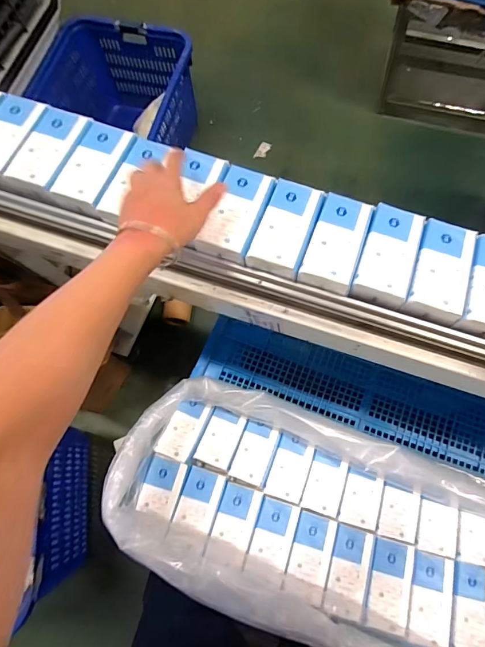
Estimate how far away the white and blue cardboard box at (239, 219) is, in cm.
49.0
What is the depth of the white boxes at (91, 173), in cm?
50.4
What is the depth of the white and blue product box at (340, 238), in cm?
48.5
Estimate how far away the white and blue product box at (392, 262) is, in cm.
48.3
